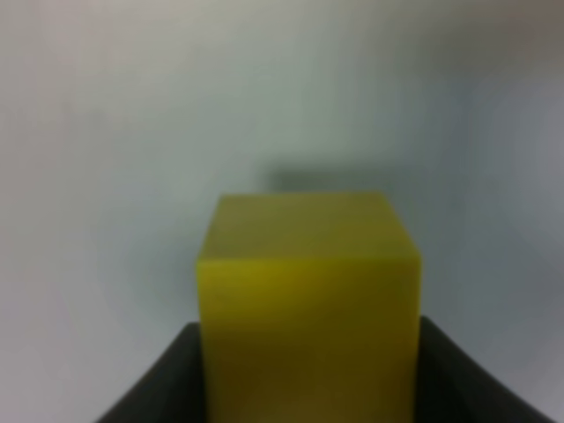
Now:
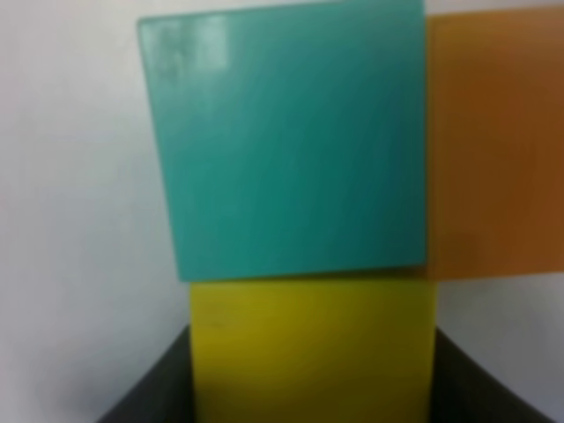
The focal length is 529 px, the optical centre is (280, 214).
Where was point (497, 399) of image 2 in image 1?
on the gripper
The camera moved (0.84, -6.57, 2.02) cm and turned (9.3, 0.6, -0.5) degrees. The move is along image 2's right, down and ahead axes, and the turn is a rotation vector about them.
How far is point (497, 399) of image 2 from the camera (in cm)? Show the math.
Same point in image 1: it moves with the camera, so can't triangulate
Depth ≈ 8.3 cm
